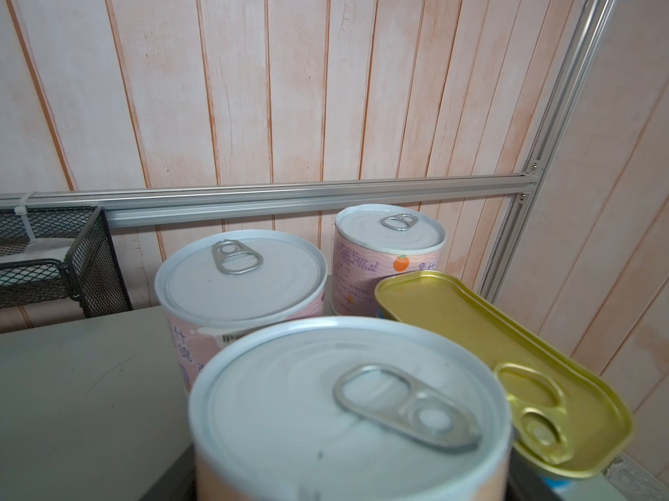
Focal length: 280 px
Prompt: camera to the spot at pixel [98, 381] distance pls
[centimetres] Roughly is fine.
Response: 15 cm or so.

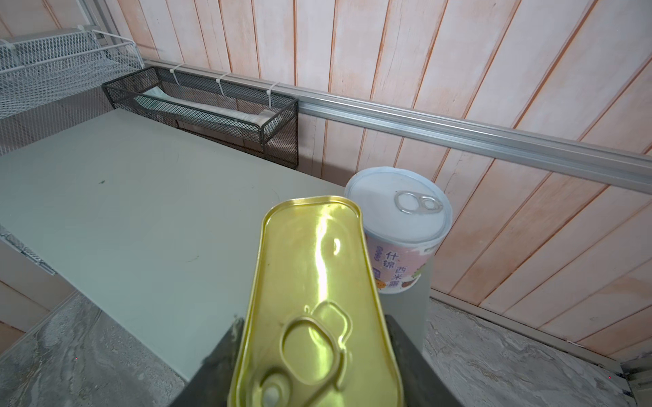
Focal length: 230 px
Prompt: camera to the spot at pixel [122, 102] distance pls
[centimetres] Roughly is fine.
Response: 40 cm or so.

